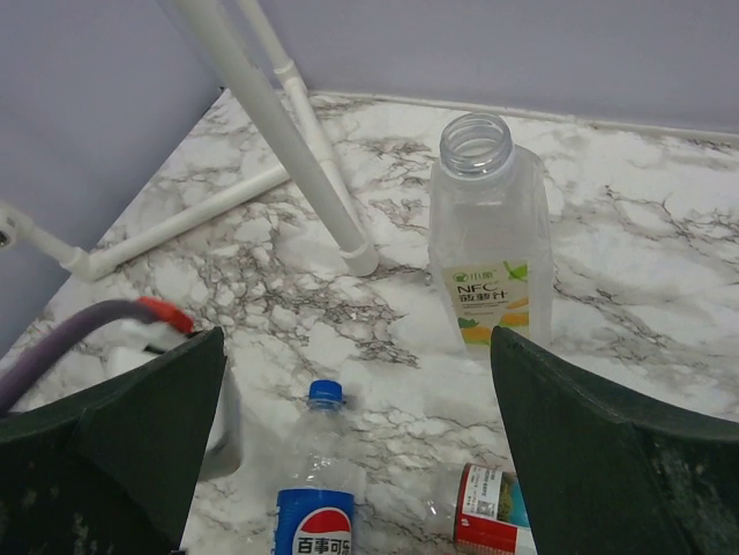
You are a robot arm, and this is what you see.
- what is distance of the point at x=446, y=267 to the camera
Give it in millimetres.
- 279 mm
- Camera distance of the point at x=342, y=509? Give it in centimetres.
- 34.6 cm
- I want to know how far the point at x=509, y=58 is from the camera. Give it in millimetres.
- 505 mm
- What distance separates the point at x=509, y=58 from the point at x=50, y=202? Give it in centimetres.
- 65.6 cm
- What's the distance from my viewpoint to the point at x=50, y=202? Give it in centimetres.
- 65.2 cm
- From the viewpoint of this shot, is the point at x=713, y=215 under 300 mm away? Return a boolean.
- False
